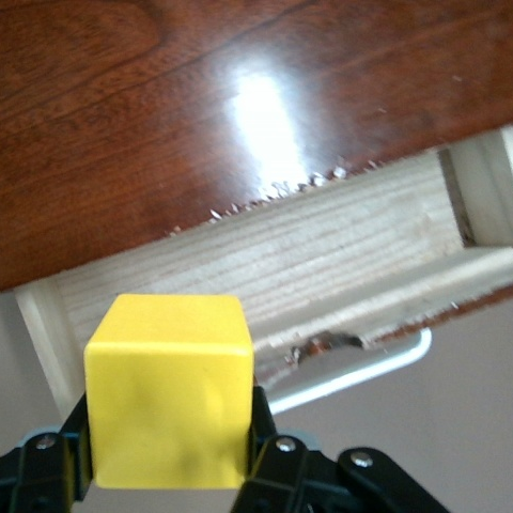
**Question:** need width of the yellow block
A rough figure will do.
**Answer:** 5 cm

**Question:** What depth would a depth sensor at the camera report for the yellow block? A rough figure will do.
**Answer:** 12 cm

